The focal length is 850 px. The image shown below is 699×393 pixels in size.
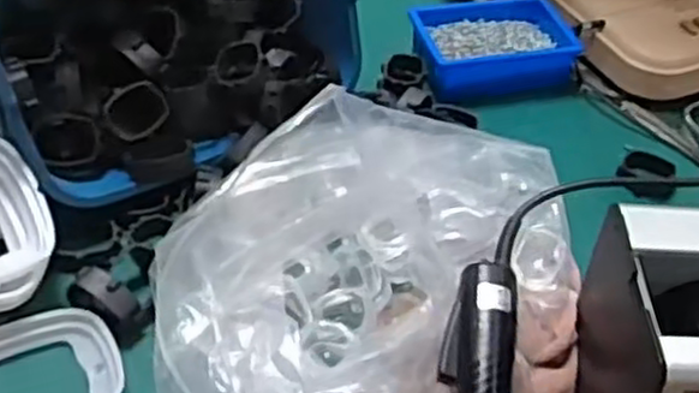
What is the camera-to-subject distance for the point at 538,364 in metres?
0.548

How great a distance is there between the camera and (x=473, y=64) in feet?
2.572

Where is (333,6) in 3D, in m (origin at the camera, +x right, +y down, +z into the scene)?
(-0.013, -0.162, 0.726)

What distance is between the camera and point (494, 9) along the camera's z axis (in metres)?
0.860

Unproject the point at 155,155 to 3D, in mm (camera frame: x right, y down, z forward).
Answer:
(-144, -31, 654)

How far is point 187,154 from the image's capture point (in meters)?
0.661

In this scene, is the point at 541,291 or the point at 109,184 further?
the point at 109,184

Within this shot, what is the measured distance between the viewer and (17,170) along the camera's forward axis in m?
0.595

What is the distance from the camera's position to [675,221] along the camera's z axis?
1.643 feet

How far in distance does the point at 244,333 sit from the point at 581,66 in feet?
1.562

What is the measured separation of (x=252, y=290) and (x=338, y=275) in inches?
3.03

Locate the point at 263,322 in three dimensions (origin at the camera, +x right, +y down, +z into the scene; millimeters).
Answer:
(-50, 75, 517)

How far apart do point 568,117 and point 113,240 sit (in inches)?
16.70

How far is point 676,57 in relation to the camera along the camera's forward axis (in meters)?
0.807

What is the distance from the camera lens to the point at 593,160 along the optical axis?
76.3 centimetres

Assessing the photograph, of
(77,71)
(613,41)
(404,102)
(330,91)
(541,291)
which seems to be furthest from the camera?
(613,41)

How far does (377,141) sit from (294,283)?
4.45 inches

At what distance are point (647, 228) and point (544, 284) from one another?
87 mm

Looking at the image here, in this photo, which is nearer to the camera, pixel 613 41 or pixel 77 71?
pixel 77 71

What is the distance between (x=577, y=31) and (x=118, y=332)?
0.517m

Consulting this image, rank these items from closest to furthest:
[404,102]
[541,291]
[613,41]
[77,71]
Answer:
[541,291], [77,71], [404,102], [613,41]

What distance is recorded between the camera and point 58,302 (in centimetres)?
59.2
